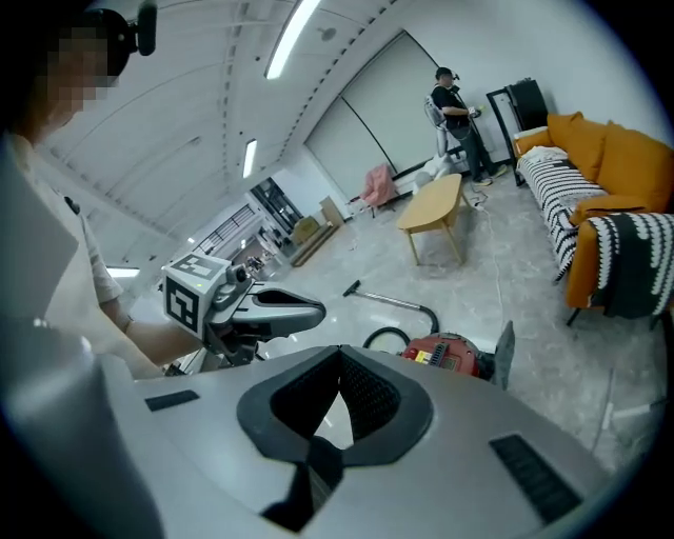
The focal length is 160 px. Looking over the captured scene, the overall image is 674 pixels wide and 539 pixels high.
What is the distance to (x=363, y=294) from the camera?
1.637 m

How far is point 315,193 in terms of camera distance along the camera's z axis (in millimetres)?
4711

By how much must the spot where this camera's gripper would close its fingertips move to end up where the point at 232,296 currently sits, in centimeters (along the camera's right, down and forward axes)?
(-11.8, -2.1, 6.1)

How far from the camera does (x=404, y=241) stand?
6.203 feet

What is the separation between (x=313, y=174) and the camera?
4.176 m

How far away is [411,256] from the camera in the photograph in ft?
5.248

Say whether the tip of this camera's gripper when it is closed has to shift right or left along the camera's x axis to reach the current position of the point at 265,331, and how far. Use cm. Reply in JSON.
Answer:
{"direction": "left", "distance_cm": 7.5}

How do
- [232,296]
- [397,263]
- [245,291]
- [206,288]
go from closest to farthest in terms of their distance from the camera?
[206,288], [232,296], [245,291], [397,263]

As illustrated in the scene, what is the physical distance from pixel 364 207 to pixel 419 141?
192.4 centimetres

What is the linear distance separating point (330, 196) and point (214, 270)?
484.6cm

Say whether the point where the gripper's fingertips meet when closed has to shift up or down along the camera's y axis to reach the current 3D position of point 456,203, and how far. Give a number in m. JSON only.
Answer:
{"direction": "up", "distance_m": 0.550}

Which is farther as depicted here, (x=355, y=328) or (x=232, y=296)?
(x=355, y=328)

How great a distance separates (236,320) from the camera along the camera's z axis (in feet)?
0.501

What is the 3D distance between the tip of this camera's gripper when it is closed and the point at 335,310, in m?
1.717

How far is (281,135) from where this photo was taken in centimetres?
304.9

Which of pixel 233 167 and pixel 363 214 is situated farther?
pixel 363 214

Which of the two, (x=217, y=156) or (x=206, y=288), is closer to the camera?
(x=206, y=288)

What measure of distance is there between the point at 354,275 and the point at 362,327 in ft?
2.902

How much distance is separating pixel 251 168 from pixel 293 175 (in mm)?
1994

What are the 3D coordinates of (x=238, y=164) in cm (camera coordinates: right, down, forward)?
(-217.6, -230.6, 280.2)

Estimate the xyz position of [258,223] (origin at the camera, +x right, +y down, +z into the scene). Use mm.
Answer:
(-3126, -1818, 5806)

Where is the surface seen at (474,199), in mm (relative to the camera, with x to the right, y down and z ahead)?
(1673, -861, 1510)

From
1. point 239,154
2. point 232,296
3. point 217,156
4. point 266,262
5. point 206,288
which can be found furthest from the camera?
point 266,262

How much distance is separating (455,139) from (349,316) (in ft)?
10.624

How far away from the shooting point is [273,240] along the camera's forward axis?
592.0 cm

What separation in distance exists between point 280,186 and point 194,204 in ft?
11.499

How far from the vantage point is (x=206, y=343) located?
0.148 metres
